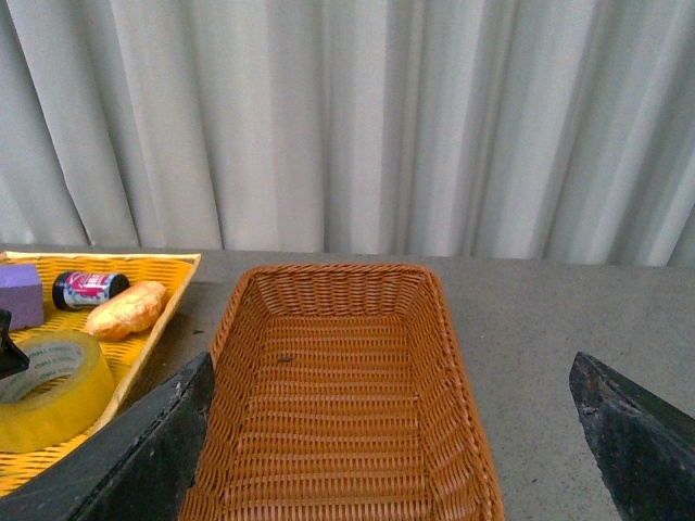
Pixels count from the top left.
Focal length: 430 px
### Say the depth of pixel (534, 33). I need it in m. A rough figure will do.
~0.56 m

### Is pixel (114, 134) located more distant from the camera compared to pixel (634, 428)? Return a boolean.
true

### Depth check: which is nearer the camera, pixel (154, 123) or pixel (553, 382)?
pixel (553, 382)

### Of pixel (552, 432) and pixel (251, 159), which is a longer way from the camera?
pixel (251, 159)

